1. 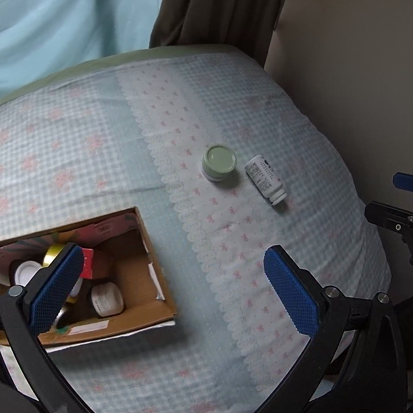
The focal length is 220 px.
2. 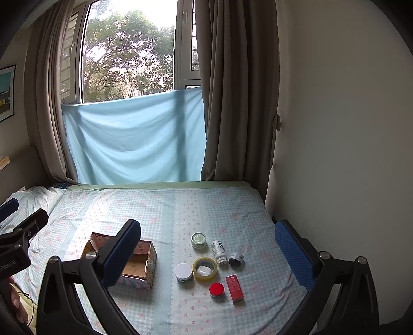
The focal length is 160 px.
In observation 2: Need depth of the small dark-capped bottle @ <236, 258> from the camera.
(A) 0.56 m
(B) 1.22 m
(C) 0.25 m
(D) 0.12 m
(A)
